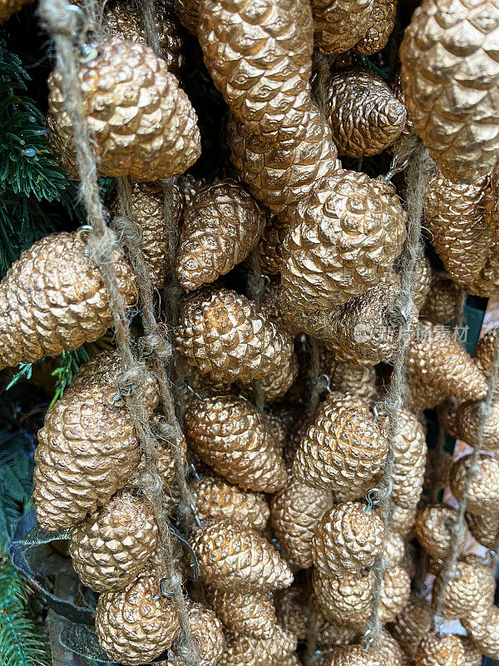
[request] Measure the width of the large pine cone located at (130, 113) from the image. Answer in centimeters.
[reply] roughly 7 cm
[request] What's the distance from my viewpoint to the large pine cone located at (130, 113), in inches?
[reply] roughly 16 in
